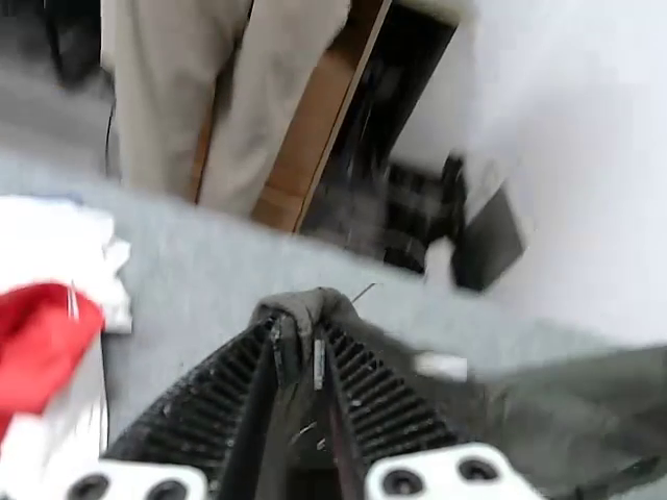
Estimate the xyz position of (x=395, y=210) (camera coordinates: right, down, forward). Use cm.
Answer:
(24.6, -10.9, 155.5)

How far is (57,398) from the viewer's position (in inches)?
14.59

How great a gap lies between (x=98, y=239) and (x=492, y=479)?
0.505 metres

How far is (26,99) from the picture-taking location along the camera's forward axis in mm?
1618

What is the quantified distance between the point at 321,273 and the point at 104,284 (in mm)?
235

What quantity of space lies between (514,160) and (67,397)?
993mm

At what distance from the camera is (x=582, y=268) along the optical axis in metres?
0.889

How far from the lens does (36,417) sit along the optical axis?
35.6 centimetres

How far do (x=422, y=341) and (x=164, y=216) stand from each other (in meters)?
0.336

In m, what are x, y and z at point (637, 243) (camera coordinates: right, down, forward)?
(0.520, -0.002, 0.782)

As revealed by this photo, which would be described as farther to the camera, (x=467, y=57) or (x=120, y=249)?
(x=467, y=57)

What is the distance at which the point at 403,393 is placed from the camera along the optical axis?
0.312 feet

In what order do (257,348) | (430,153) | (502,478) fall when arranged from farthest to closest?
(430,153) → (257,348) → (502,478)

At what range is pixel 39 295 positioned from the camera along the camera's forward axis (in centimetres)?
40.3

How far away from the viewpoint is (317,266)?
1.883 ft

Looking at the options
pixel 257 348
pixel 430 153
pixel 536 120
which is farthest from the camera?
pixel 430 153

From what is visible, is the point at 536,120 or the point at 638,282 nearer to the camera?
the point at 638,282

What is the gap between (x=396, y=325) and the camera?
0.538 metres

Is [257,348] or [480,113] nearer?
[257,348]

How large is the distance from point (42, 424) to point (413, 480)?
0.373 metres

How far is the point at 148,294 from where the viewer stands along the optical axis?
19.30 inches

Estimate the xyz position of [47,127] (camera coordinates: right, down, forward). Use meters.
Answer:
(-0.888, -0.379, 1.549)

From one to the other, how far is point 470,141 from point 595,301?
0.539m
